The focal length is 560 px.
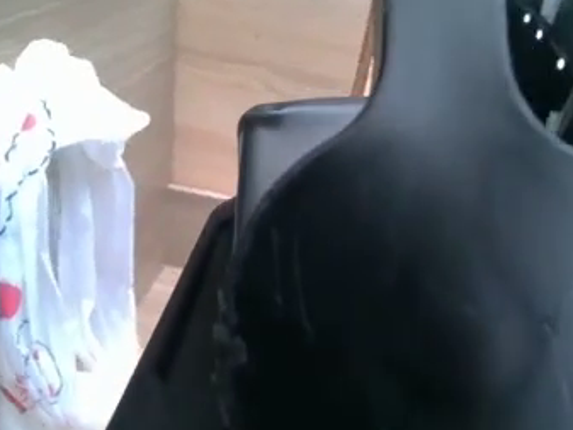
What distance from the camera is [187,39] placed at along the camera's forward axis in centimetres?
74.3

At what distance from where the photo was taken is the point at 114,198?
56.3cm

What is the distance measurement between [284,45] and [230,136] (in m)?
0.150

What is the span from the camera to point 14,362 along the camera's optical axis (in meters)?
0.393

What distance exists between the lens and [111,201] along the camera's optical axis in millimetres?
562

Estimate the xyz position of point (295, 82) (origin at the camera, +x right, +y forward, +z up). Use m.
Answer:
(0.012, 0.747, 0.175)

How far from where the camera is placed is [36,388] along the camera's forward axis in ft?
1.348

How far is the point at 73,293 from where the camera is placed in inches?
21.16

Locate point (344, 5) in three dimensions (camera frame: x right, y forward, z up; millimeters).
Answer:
(71, 694, 255)

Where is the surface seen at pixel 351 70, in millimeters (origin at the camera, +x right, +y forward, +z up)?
(84, 728, 186)

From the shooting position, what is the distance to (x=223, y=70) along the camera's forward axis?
755 millimetres

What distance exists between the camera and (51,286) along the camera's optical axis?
394 mm

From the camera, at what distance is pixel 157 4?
65.9 cm

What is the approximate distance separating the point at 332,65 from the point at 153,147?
10.06 inches

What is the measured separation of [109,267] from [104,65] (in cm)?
20.5
